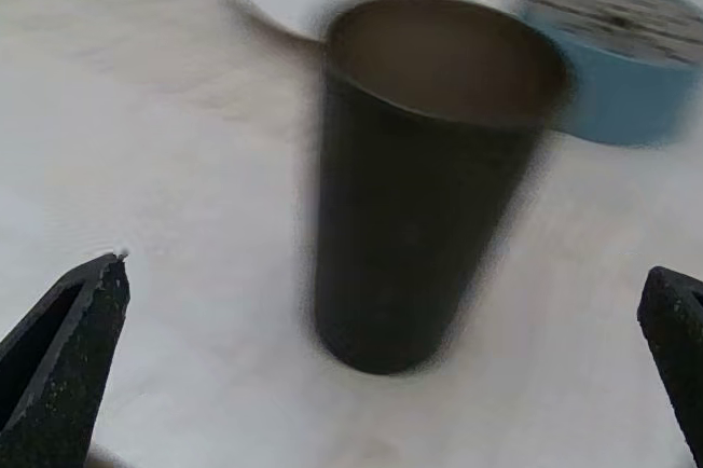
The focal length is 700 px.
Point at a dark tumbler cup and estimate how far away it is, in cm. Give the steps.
Position in the image: (446, 78)
Opposite edges: (315, 320), (478, 5)
Size in the image = √((478 - 315)² + (320 - 5)²) = 355 px
True size ≈ 12.7 cm
Depth = focal length · true size / size in the image = 700 · 12.7 / 355 = 25.0 cm
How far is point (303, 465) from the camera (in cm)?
24.6
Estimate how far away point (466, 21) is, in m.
0.237
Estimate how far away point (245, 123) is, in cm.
41.2
